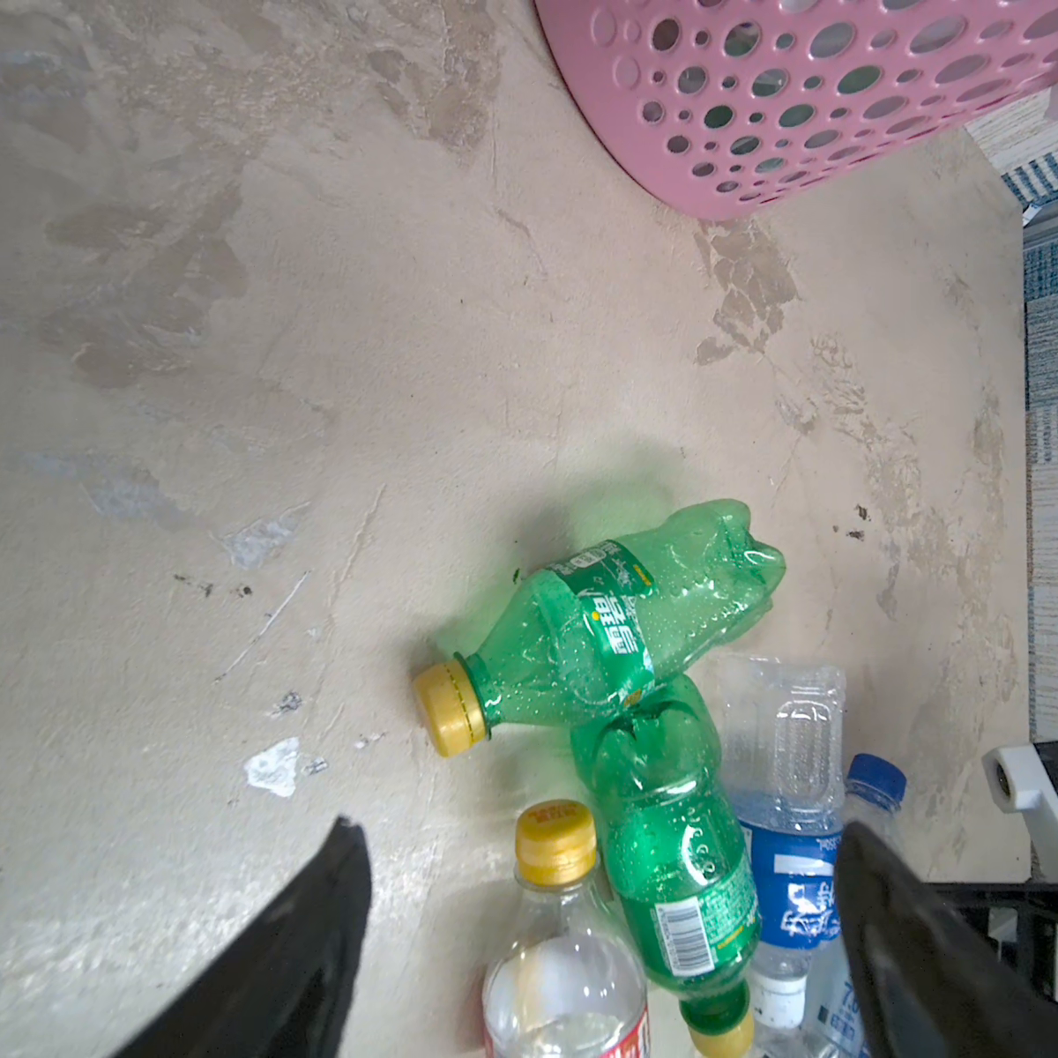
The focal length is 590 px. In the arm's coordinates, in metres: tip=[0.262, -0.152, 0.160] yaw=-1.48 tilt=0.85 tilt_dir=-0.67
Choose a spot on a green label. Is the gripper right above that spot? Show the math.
Green label: at (602, 575)
Going straight down, the gripper lands at: (336, 708)
Gap right in the picture ≈ 0.080 m
Gap up in the picture ≈ 0.043 m
Picture right, in the arm's axes = (cos(yaw), sin(yaw)) = (cos(-1.48), sin(-1.48)) = (0.091, -0.996)
Picture up, in the arm's axes = (-sin(yaw), cos(yaw)) = (0.996, 0.091)
Move = gap right × picture right + gap up × picture up = 0.080 × (0.091, -0.996) + 0.043 × (0.996, 0.091) = (0.050, -0.076) m
Target = tip + move = (0.262, -0.152) + (0.050, -0.076) = (0.312, -0.228) m
Length of the move = √(0.050² + (-0.076)²) = 0.091 m
Lined up (within 0.02 m)? 0.091 ≥ 0.02, so no
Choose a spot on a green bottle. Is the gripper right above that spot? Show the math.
Green bottle: at (649, 755)
Going straight down, the gripper lands at: (336, 708)
Gap right in the picture ≈ 0.101 m
Gap up in the picture ≈ -0.022 m
Picture right, in the arm's axes = (cos(yaw), sin(yaw)) = (cos(-1.48), sin(-1.48)) = (0.091, -0.996)
Picture up, in the arm's axes = (-sin(yaw), cos(yaw)) = (0.996, 0.091)
Move = gap right × picture right + gap up × picture up = 0.101 × (0.091, -0.996) + (-0.022) × (0.996, 0.091) = (-0.013, -0.103) m
Target = tip + move = (0.262, -0.152) + (-0.013, -0.103) = (0.249, -0.255) m
Length of the move = √((-0.013)² + (-0.103)²) = 0.104 m
Lined up (within 0.02 m)? 0.104 ≥ 0.02, so no
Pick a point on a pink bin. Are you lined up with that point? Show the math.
Pink bin: at (737, 100)
Going straight down, the gripper lands at: (336, 708)
Gap right in the picture ≈ 0.123 m
Gap up in the picture ≈ 0.224 m
Picture right, in the arm's axes = (cos(yaw), sin(yaw)) = (cos(-1.48), sin(-1.48)) = (0.091, -0.996)
Picture up, in the arm's axes = (-sin(yaw), cos(yaw)) = (0.996, 0.091)
Move = gap right × picture right + gap up × picture up = 0.123 × (0.091, -0.996) + 0.224 × (0.996, 0.091) = (0.234, -0.102) m
Target = tip + move = (0.262, -0.152) + (0.234, -0.102) = (0.496, -0.254) m
Length of the move = √(0.234² + (-0.102)²) = 0.255 m
Lined up (within 0.02 m)? 0.255 ≥ 0.02, so no
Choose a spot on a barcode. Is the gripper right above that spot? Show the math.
Barcode: at (690, 960)
Going straight down, the gripper lands at: (336, 708)
Gap right in the picture ≈ 0.122 m
Gap up in the picture ≈ -0.098 m
Picture right, in the arm's axes = (cos(yaw), sin(yaw)) = (cos(-1.48), sin(-1.48)) = (0.091, -0.996)
Picture up, in the arm's axes = (-sin(yaw), cos(yaw)) = (0.996, 0.091)
Move = gap right × picture right + gap up × picture up = 0.122 × (0.091, -0.996) + (-0.098) × (0.996, 0.091) = (-0.087, -0.130) m
Target = tip + move = (0.262, -0.152) + (-0.087, -0.130) = (0.175, -0.282) m
Length of the move = √((-0.087)² + (-0.130)²) = 0.156 m
Lined up (within 0.02 m)? 0.156 ≥ 0.02, so no
